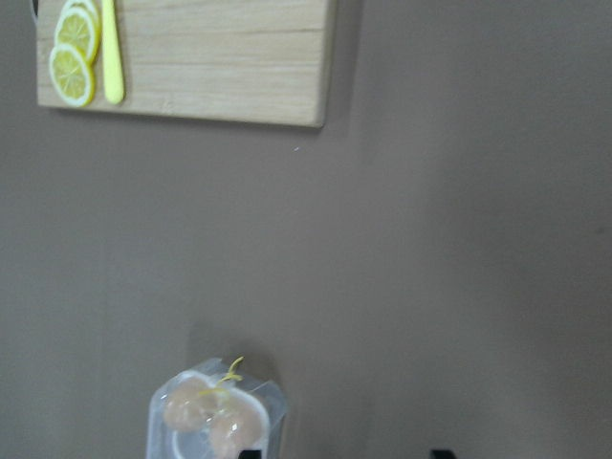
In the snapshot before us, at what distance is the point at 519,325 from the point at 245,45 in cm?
27.8

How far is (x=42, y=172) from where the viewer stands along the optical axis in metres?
0.50

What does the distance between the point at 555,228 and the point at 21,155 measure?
55.2 centimetres

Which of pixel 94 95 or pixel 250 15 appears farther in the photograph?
pixel 94 95

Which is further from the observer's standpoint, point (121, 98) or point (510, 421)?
point (121, 98)

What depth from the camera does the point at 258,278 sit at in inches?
14.98

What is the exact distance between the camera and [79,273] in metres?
0.49

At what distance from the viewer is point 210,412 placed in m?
0.37

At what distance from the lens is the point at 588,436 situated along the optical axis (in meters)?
0.28

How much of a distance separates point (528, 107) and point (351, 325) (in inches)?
7.69

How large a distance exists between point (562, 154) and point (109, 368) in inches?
18.90

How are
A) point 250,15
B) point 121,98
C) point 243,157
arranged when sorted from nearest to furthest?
1. point 250,15
2. point 243,157
3. point 121,98

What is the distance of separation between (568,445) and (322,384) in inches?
6.90

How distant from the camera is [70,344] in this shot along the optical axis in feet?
1.70

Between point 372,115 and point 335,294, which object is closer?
point 372,115

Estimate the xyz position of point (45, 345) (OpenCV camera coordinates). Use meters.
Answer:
(-0.322, 0.145, 0.543)

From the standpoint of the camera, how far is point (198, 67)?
358 millimetres

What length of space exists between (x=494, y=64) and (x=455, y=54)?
25 millimetres

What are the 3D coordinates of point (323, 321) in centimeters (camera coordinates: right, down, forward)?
(1.3, 7.6, 35.6)

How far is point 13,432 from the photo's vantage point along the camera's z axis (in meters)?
0.61

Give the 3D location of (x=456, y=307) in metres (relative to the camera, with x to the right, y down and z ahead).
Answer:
(0.103, 0.055, 0.306)

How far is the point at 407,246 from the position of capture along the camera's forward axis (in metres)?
0.32

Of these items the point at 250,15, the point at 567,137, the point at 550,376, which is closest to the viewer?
the point at 567,137
